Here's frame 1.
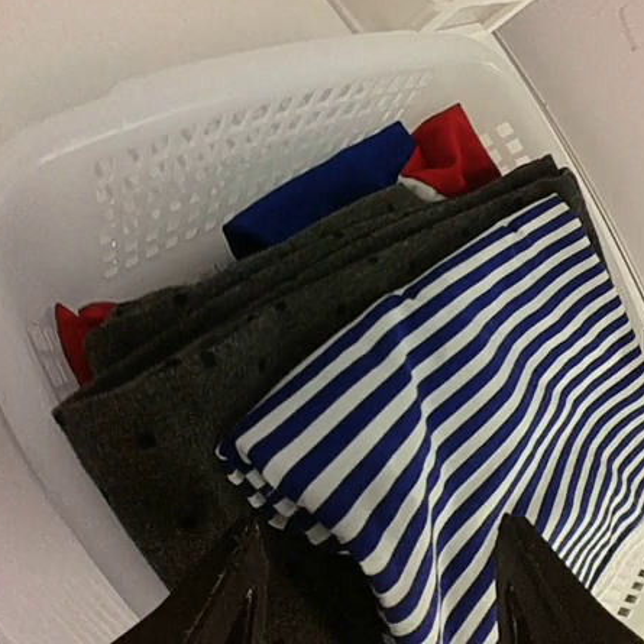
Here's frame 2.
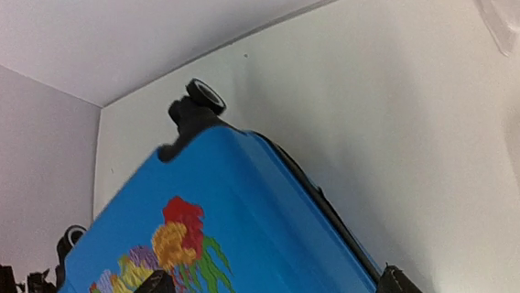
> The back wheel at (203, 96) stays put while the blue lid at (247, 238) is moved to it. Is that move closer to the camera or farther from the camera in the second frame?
farther
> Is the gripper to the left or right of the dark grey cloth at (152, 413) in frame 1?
right
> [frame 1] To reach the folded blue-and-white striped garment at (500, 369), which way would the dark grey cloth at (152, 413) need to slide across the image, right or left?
right
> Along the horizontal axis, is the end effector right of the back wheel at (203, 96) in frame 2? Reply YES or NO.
YES
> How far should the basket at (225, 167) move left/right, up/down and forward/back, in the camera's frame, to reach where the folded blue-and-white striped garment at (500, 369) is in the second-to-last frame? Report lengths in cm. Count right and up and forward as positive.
10.5, -7.7, -2.1
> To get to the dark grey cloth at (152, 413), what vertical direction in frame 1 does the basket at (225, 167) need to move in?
down
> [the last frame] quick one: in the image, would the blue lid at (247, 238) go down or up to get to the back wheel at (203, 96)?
up
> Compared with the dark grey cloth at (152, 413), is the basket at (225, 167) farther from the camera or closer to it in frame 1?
farther
